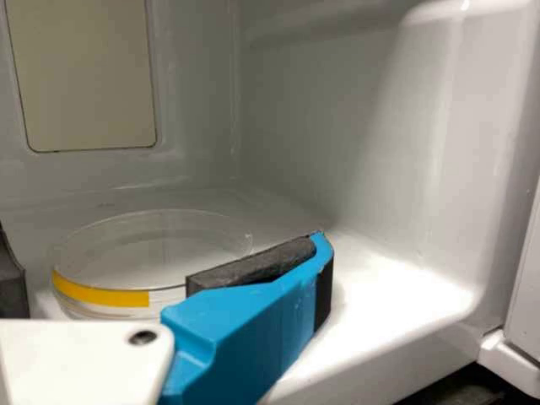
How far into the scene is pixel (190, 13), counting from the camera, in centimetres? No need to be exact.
Roughly 34 cm.
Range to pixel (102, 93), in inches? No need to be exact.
Looks like 13 in.
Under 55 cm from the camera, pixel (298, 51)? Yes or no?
Yes
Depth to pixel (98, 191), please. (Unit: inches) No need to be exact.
Roughly 14 in.
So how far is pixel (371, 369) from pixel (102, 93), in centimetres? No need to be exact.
Roughly 30 cm in a straight line.
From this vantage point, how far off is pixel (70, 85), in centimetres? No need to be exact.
Its depth is about 31 cm.
